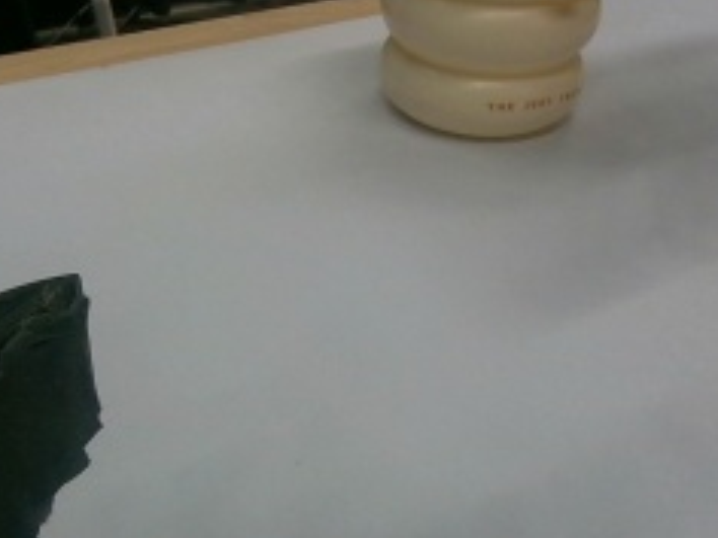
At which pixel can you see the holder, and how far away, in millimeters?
[491,37], 283 millimeters

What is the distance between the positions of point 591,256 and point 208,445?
158mm

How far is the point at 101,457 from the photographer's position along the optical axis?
0.18 m

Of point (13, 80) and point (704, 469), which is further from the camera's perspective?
point (13, 80)

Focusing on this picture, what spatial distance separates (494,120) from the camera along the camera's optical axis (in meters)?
0.31

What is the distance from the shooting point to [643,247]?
0.26 m

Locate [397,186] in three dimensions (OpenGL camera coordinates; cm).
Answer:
(1.6, 3.6, -28.9)

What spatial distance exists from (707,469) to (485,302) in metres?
0.09

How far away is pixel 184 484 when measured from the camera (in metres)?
0.18

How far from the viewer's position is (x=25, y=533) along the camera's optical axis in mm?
69

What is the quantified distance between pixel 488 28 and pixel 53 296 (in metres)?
0.25

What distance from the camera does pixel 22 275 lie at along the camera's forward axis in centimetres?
24.2

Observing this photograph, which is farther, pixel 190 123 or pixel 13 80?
pixel 13 80

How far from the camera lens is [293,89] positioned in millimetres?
360

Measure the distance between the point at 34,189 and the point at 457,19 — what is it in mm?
196

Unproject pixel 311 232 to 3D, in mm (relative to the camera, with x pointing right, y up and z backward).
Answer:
(-19, 14, -263)

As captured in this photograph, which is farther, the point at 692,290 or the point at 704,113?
the point at 704,113

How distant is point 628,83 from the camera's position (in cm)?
37.1
